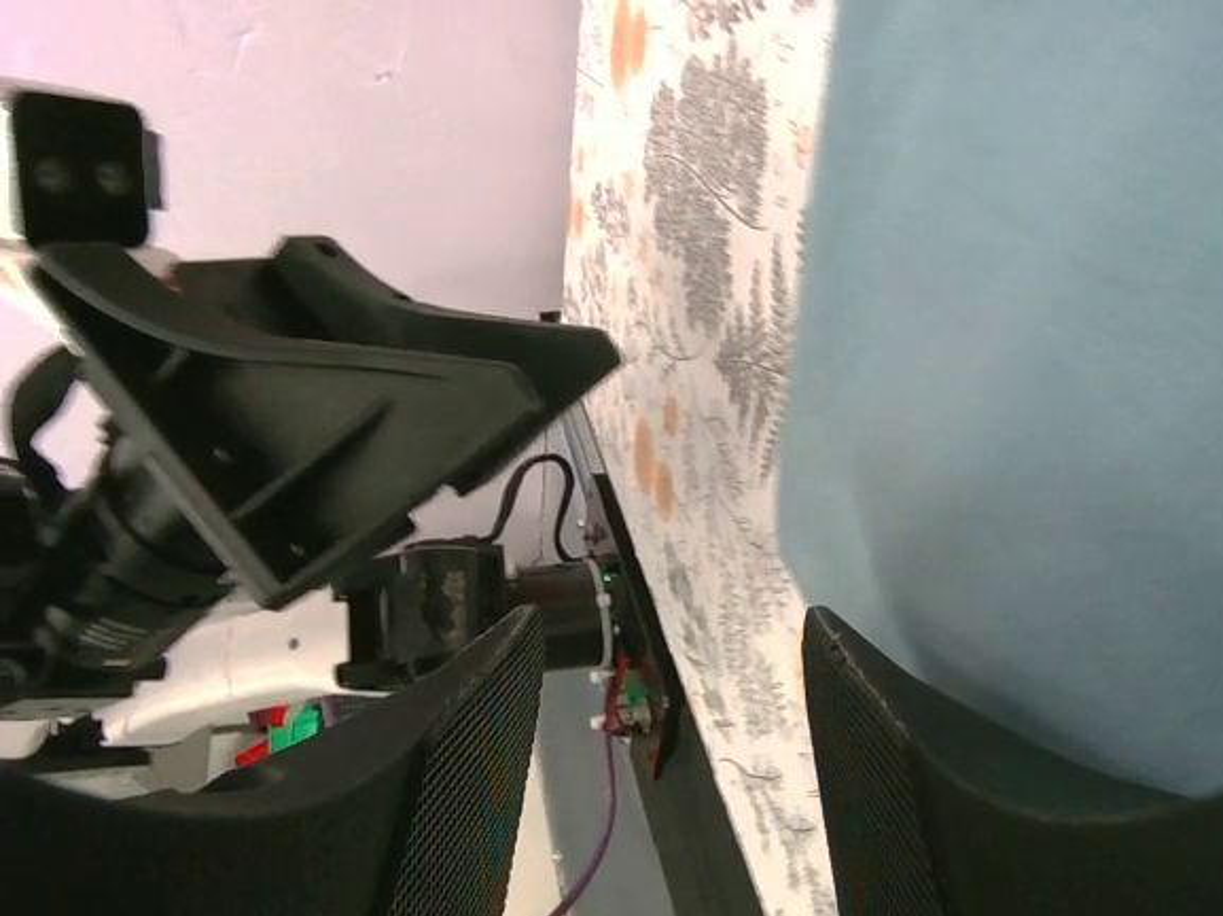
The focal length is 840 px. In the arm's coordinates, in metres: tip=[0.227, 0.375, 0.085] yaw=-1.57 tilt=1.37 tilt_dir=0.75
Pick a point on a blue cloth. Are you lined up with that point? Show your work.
Blue cloth: at (1071, 461)
Spot straight below the gripper: (887, 612)
Error right in the image: about 0.049 m
Error up in the image: about 0.030 m
Image right, in the arm's axes = (cos(yaw), sin(yaw)) = (cos(-1.57), sin(-1.57)) = (0.001, -1.000)
Image up, in the arm's axes = (-sin(yaw), cos(yaw)) = (1.000, 0.001)
Move = error right * image right + error up * image up = 0.049 * (0.001, -1.000) + 0.030 * (1.000, 0.001) = (0.030, -0.049) m
Goal = tip + move = (0.227, 0.375) + (0.030, -0.049) = (0.257, 0.326) m
Distance to move = sqrt(0.030^2 + (-0.049)^2) = 0.057 m
Lined up (within 0.02 m)? 0.057 >= 0.02, so no
